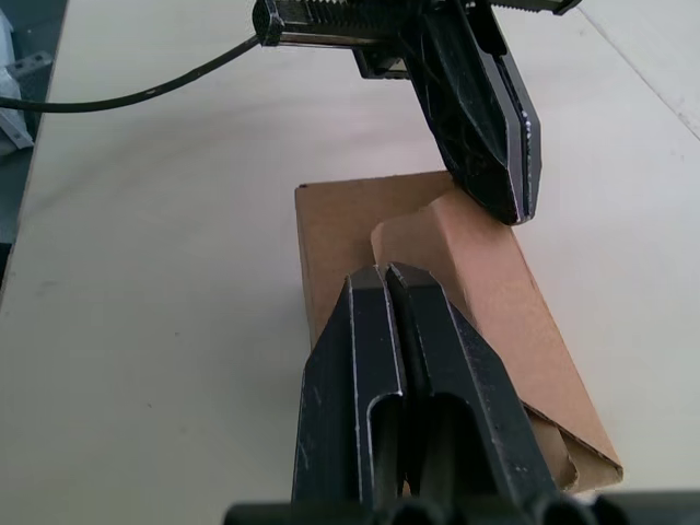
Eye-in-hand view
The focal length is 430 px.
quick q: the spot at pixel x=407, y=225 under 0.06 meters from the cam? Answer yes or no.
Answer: No.
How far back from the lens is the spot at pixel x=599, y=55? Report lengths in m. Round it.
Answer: Approx. 0.32 meters.
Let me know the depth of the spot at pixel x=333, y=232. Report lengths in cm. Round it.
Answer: Approx. 13 centimeters.
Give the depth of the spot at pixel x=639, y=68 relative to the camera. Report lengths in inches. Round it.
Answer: Approx. 12 inches.
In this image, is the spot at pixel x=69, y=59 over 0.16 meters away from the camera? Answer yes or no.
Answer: Yes.
